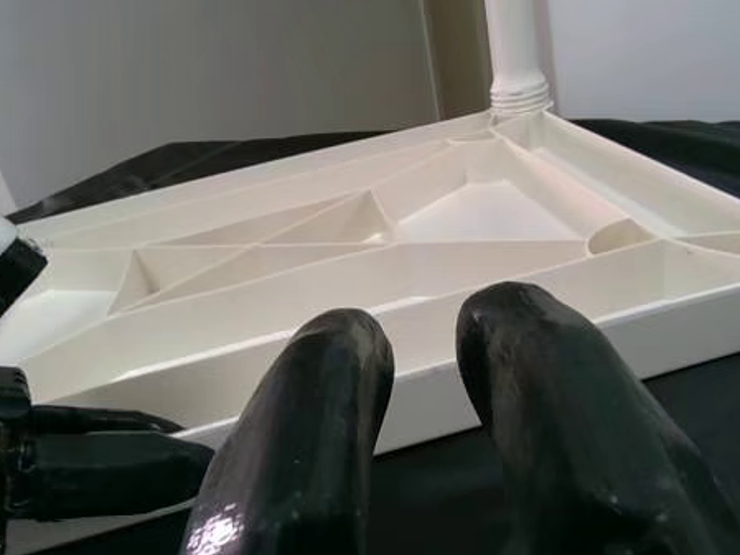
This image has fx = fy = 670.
Relative to the camera, the spot at pixel (371, 269) sits at a depth of 0.323 metres.
From the look of it, the spot at pixel (323, 277) is 0.320 metres from the camera.
Depth-wise, of the spot at pixel (488, 152) and the spot at pixel (589, 35), the nearer is the spot at pixel (488, 152).
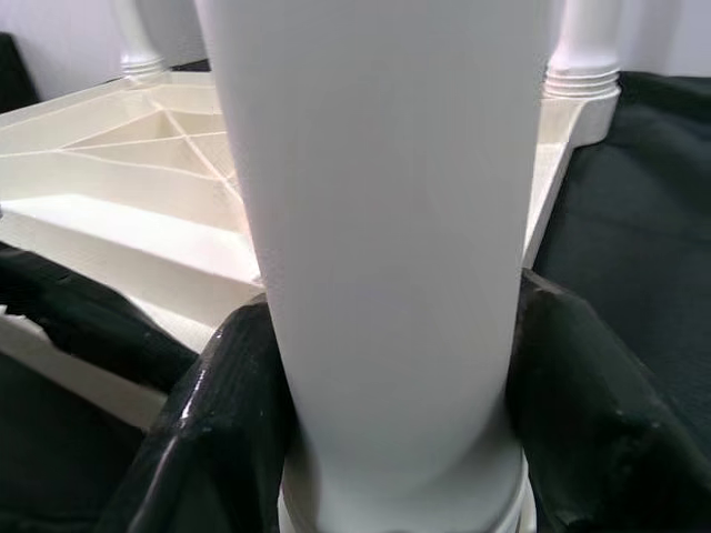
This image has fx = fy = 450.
Relative to the camera, the spot at pixel (293, 107) sits at a depth of 0.051 metres.
From the look of it, the spot at pixel (431, 341) is 0.057 metres from the camera.
